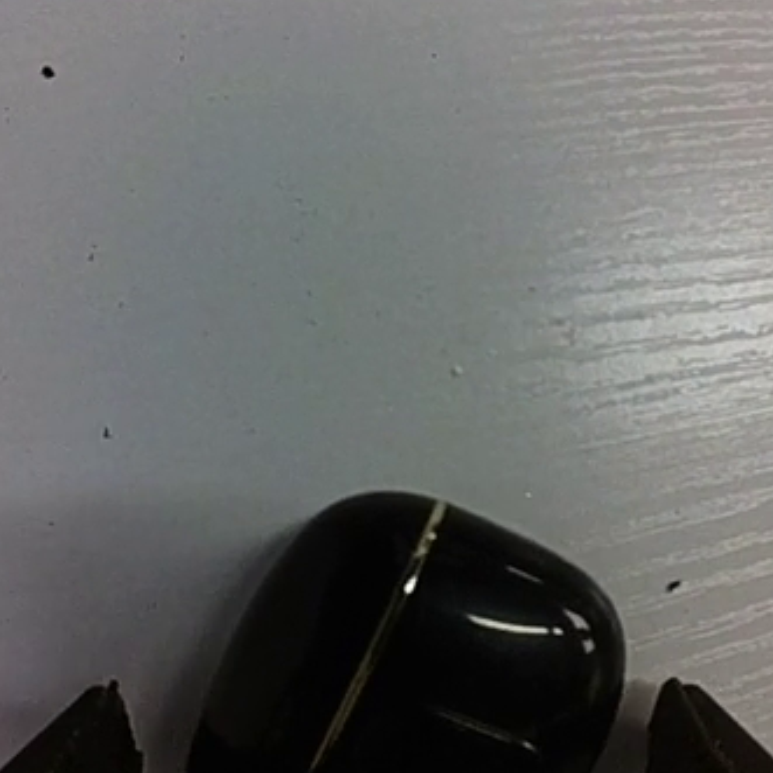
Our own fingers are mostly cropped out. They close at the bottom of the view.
Sideways and up-down adjustment to point the claw at the black charging case near (412, 706) (inches)? Just the number. Positive means right and up.
(0.1, 0.6)
Camera-to-black charging case near (412, 706) range (inches)? Just the number.
3.2
